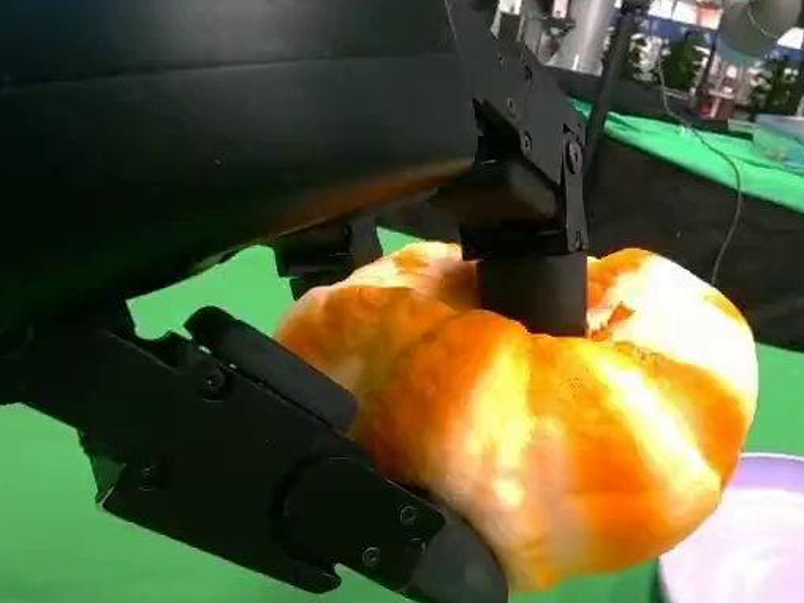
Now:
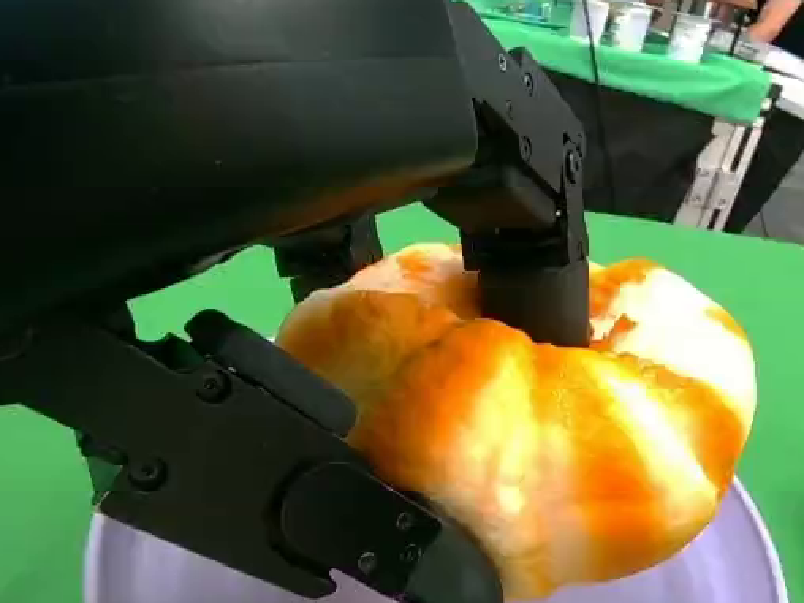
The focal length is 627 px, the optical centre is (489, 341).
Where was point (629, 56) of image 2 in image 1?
out of view
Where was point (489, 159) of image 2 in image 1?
moved
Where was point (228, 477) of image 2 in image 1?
on the gripper
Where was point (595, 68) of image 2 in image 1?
out of view
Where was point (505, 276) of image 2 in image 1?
moved
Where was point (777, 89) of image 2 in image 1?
out of view
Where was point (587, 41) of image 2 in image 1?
out of view
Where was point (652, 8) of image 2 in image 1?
out of view
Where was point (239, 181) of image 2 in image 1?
on the gripper
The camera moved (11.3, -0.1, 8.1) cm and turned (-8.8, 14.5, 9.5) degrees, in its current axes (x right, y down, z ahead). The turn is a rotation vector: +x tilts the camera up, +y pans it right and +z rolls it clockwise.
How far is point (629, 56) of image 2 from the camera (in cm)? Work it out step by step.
In image 1: out of view, so can't triangulate
Depth by eye: about 86.1 cm
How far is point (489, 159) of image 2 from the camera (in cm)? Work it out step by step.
In image 1: it moved, so can't triangulate
Depth by eye: about 11.3 cm
